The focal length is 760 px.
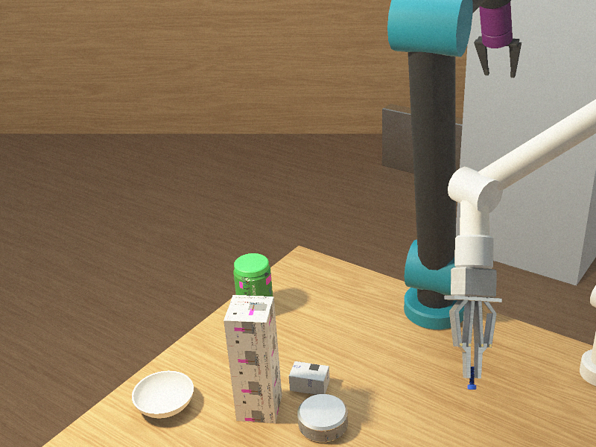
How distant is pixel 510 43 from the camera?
5.453ft

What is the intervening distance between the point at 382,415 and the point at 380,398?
0.131 ft

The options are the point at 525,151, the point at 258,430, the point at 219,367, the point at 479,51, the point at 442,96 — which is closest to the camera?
the point at 525,151

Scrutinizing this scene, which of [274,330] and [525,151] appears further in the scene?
[274,330]

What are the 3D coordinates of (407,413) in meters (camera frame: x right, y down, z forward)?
(0.190, 0.328, 1.311)

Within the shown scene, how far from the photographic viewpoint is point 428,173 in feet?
4.264

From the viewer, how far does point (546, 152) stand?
110.6cm

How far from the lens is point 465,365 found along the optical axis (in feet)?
3.615

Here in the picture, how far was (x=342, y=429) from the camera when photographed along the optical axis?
4.142 feet

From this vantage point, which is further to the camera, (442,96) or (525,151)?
(442,96)

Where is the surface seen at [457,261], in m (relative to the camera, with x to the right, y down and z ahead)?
(0.236, 0.055, 1.119)

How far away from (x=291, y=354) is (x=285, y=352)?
0.045 feet

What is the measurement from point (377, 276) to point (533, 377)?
422 mm

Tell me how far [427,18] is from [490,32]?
593 millimetres

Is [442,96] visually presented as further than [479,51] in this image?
No

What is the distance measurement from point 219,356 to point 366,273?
402mm

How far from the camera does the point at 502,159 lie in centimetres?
112.5

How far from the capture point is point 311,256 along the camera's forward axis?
175.3 cm

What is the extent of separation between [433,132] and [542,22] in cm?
175.6

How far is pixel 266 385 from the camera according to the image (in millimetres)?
1262

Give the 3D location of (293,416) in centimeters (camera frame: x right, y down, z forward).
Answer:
(-0.7, 33.5, 131.8)

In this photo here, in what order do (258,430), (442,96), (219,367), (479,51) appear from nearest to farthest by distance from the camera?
(442,96), (258,430), (219,367), (479,51)

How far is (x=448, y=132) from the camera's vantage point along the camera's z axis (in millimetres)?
1247
